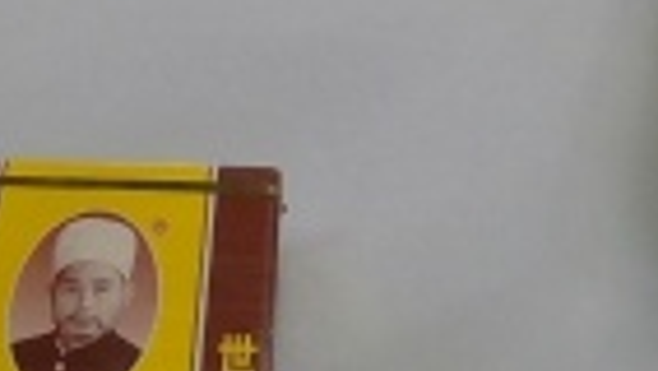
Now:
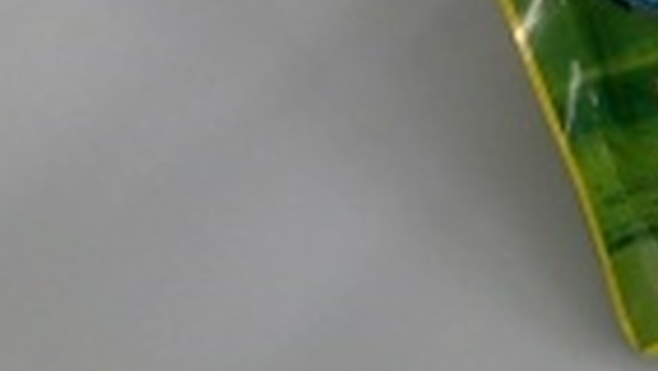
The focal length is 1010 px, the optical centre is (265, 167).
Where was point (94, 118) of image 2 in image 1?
out of view
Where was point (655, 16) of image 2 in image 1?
moved
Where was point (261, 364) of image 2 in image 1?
[538, 155]
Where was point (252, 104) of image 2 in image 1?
out of view
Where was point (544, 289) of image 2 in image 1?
out of view
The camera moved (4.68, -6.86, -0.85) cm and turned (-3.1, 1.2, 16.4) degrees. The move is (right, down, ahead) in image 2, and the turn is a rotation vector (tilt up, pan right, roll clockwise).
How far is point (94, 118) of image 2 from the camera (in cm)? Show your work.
Match in image 1: out of view, so can't triangulate
Estimated depth: about 25.2 cm
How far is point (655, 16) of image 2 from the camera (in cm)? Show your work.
Match in image 1: it moved, so can't triangulate
Estimated depth: about 17.9 cm
